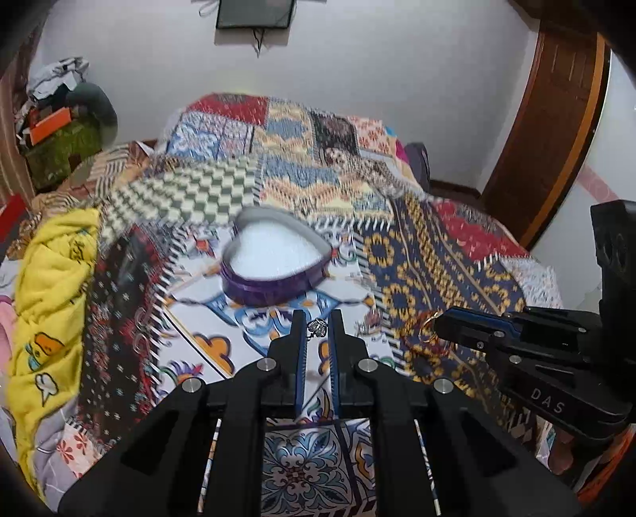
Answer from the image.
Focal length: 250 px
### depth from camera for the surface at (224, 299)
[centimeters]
About 19.5 centimeters.

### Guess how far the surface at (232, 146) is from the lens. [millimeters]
About 547 millimeters from the camera.

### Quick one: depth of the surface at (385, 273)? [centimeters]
26.6 centimeters.

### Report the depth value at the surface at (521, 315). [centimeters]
Somewhere near 12.2 centimeters.

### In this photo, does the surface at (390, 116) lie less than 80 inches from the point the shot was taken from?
Yes

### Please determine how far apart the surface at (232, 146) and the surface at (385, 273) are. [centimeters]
They're about 50.1 centimeters apart.

